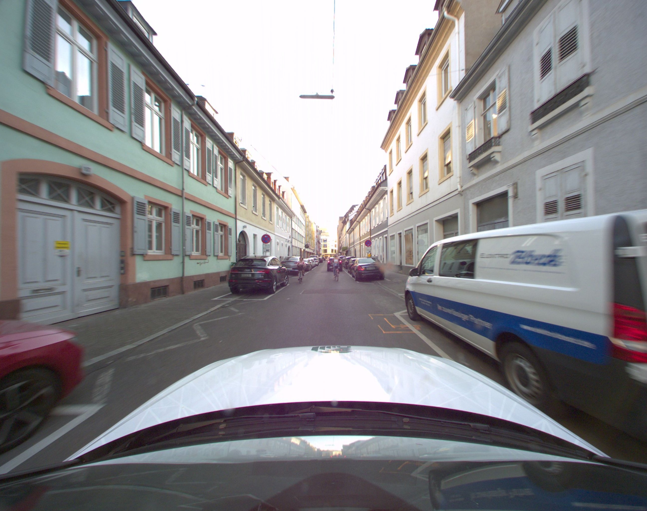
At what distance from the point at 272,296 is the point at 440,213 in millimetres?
8882

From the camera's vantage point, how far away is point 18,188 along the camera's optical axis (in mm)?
4676

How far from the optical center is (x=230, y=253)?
14.7 m

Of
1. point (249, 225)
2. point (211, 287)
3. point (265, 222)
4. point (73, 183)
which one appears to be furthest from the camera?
point (265, 222)

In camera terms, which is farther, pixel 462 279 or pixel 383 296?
pixel 383 296

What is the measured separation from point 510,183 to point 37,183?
12059 millimetres

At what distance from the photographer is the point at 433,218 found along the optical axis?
41.8ft

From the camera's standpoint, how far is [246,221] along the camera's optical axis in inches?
687

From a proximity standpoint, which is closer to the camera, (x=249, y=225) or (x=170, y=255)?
(x=170, y=255)

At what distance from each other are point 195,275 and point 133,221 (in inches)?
155

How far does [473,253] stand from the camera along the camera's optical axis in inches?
124

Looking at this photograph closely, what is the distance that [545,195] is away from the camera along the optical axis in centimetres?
617

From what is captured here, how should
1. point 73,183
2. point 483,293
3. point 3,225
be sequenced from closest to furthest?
point 483,293, point 3,225, point 73,183

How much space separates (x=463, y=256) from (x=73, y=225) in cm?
857

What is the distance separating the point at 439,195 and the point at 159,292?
1282 cm

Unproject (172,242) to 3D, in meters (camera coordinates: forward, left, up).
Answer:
(9.21, 5.93, 0.43)

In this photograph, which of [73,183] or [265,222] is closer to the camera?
[73,183]

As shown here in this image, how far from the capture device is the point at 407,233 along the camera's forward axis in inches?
691

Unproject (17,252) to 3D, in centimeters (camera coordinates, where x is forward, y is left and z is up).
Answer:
(465, 596, 2)

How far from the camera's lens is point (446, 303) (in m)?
3.89

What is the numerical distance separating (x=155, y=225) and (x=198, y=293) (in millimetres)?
3254

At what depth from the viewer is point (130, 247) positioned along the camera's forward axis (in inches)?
288

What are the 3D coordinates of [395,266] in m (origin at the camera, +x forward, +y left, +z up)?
(20.35, -5.68, -1.04)
